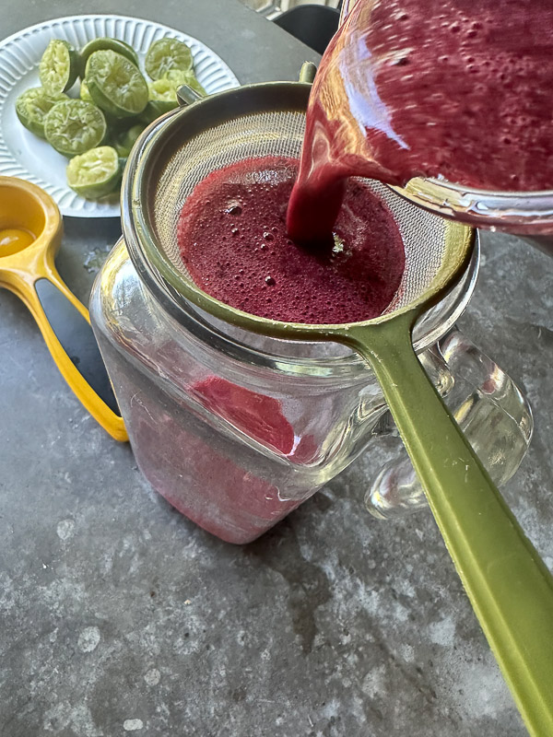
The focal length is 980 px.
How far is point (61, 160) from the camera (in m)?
0.626
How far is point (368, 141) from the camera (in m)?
0.346
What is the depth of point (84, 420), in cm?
52.8
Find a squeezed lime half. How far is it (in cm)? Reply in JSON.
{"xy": [115, 84], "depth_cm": 61.0}
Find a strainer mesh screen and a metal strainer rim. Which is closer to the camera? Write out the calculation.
Strainer mesh screen: pixel (282, 144), depth ≈ 42.9 cm
Metal strainer rim: pixel (201, 298), depth ≈ 34.9 cm
Comparison: 34.9 < 42.9
Closer: metal strainer rim
